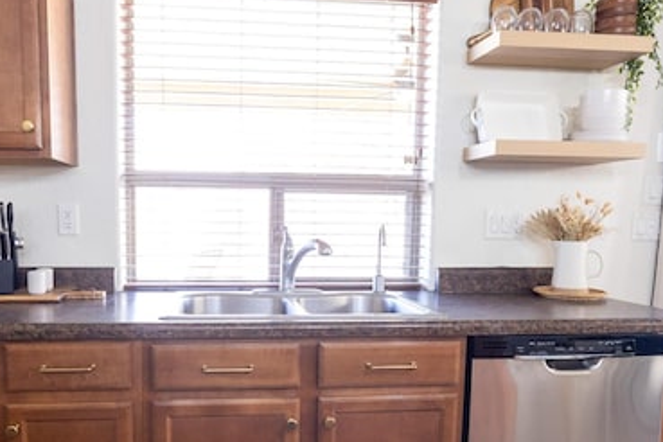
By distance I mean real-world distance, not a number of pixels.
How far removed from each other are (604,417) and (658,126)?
1.36 m

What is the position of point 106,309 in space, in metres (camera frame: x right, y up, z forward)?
(-0.73, -0.29, 1.67)

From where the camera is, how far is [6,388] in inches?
55.1

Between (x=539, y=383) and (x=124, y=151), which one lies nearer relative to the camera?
(x=539, y=383)

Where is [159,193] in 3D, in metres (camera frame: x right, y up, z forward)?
(-0.71, 0.11, 2.17)

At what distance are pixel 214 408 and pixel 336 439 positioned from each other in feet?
1.26

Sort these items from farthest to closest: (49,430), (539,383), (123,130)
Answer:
(123,130)
(539,383)
(49,430)

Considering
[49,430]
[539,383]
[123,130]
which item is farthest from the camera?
[123,130]

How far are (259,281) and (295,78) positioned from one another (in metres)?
0.85

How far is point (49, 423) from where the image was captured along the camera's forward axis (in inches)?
56.0

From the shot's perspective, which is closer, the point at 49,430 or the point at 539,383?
the point at 49,430

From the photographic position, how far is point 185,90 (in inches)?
85.9

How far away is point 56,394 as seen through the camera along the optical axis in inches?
56.4

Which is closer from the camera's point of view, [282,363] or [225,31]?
[282,363]

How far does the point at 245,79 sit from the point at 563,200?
55.6 inches

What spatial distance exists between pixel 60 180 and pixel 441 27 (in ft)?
5.33

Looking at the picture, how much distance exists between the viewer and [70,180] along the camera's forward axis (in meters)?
2.02

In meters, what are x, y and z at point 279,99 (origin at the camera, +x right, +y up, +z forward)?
(-0.22, 0.49, 2.27)

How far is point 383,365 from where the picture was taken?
5.38ft

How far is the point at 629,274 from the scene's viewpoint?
2.55 meters

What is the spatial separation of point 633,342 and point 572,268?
473 mm

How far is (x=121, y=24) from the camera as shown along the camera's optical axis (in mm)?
2105

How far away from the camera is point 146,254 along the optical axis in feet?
7.08
